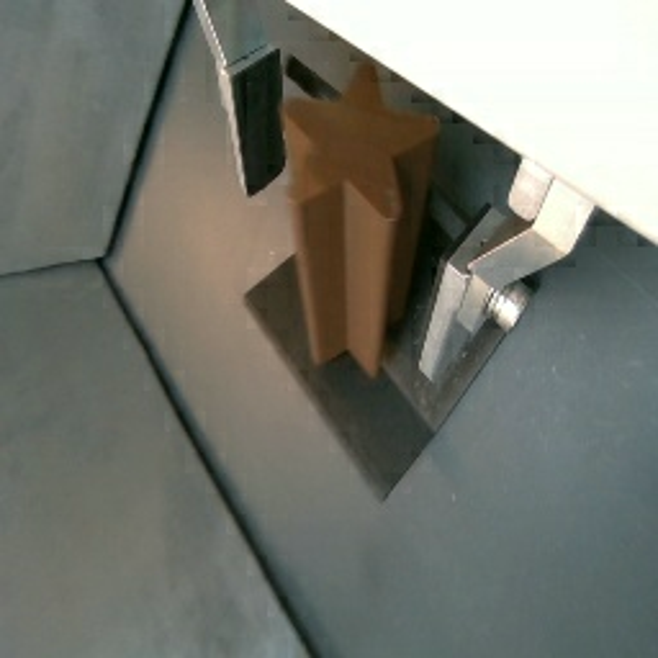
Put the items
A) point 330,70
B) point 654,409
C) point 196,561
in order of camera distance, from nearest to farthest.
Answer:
point 654,409
point 330,70
point 196,561

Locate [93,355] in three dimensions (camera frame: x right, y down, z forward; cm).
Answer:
(-20.0, 1.8, 35.1)

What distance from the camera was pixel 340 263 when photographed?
6.18 inches

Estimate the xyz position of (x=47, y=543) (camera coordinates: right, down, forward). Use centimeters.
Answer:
(-20.3, 11.9, 29.4)

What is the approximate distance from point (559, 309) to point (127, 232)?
0.34 m

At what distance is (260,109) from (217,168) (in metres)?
0.17

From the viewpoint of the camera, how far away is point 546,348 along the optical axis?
192 mm

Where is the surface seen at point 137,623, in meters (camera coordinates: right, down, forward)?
(-0.127, 0.153, 0.274)

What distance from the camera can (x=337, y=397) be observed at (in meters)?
0.22

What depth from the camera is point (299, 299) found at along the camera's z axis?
0.805 ft

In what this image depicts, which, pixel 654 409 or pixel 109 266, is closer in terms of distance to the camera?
pixel 654 409

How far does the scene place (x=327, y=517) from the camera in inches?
10.45

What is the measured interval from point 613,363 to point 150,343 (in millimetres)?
335

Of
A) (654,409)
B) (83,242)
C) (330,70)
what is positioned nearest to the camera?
(654,409)

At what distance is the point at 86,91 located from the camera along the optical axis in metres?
0.32

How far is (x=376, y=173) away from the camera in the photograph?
126 mm

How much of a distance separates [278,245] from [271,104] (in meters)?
0.13

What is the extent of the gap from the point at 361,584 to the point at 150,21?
0.34 metres

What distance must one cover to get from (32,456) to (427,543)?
30.6 cm

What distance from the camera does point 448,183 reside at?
0.21 m

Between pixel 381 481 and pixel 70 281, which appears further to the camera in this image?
pixel 70 281

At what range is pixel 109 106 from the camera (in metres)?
0.32

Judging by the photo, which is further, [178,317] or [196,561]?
[178,317]
